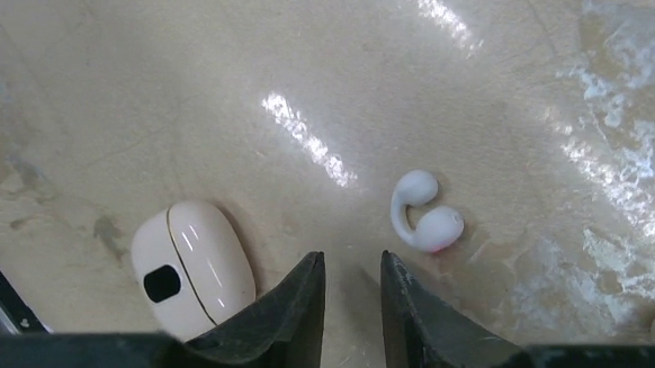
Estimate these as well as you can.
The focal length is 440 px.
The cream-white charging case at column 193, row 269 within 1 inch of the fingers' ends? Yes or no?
no
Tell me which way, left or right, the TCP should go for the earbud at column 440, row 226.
right
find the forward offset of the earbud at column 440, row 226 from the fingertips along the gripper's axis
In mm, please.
~7 millimeters
